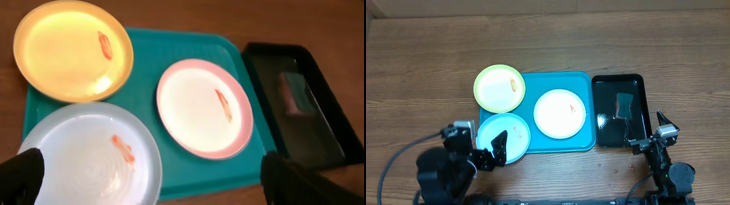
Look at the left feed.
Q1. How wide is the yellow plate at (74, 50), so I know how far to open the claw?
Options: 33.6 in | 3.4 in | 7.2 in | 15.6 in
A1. 7.2 in

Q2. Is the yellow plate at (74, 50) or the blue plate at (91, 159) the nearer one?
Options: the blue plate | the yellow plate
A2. the blue plate

